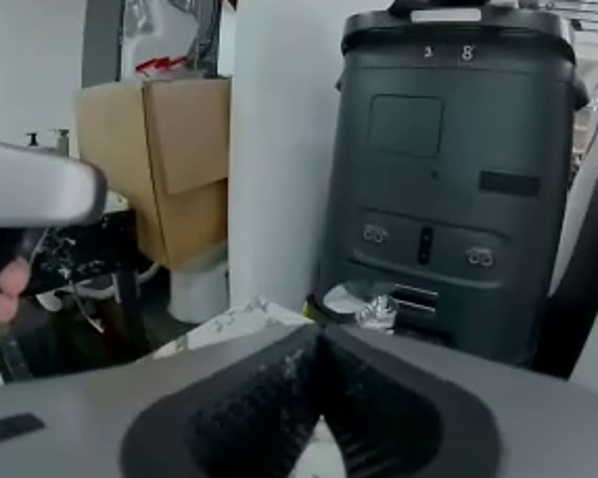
camera-nearest of the point at (185, 13) and the point at (318, 17): the point at (318, 17)
the point at (291, 76) to the point at (429, 36) depth separation: 0.26 metres
the point at (287, 253) to the point at (270, 21) straight line: 0.65 metres
nearest to cam (the point at (287, 253)|the point at (141, 140)): the point at (141, 140)
the point at (270, 21) depth from viewpoint: 0.65 metres
